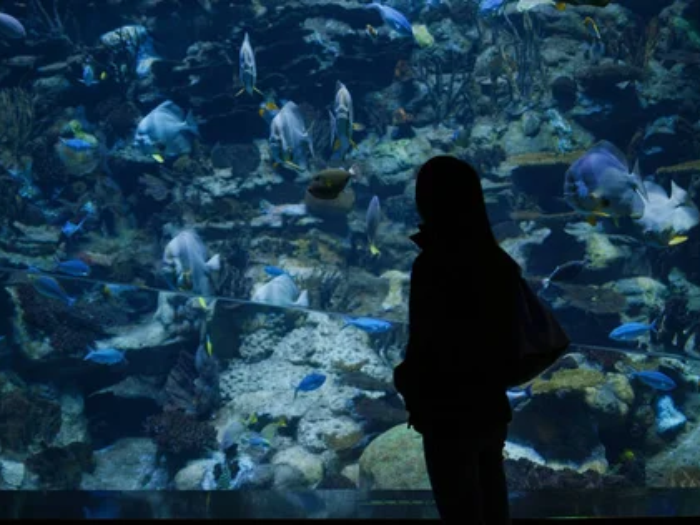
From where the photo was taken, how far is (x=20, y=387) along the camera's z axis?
6880 millimetres

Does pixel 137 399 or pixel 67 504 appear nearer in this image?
pixel 67 504

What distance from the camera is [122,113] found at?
34.4ft

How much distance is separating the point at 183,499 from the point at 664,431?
5064 mm

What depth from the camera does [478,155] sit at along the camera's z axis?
9.30m

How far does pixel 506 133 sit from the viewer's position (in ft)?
31.7

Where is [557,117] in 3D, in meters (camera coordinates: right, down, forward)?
(3.30, -2.31, 9.63)

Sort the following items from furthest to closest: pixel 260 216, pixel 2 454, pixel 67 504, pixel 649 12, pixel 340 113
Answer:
1. pixel 649 12
2. pixel 260 216
3. pixel 2 454
4. pixel 340 113
5. pixel 67 504

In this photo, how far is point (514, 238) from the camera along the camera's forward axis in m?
8.19

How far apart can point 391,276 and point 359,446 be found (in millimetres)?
2835

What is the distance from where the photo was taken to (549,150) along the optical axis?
9271 millimetres

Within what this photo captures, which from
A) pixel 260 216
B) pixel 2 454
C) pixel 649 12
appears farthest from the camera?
pixel 649 12

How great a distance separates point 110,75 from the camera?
1081 centimetres

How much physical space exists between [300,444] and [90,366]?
9.52ft

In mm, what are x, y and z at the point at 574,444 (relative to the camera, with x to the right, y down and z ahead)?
(1990, 1614, 5385)

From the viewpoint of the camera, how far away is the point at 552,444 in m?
5.41

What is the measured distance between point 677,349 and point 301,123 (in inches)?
197

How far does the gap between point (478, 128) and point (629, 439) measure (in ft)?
18.7

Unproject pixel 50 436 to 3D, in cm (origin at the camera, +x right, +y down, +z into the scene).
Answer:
(-327, 190, 659)

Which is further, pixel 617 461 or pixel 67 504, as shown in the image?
pixel 617 461

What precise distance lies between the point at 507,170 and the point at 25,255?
7.02 m

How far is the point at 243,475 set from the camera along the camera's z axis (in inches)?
226

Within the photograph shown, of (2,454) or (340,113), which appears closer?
(340,113)
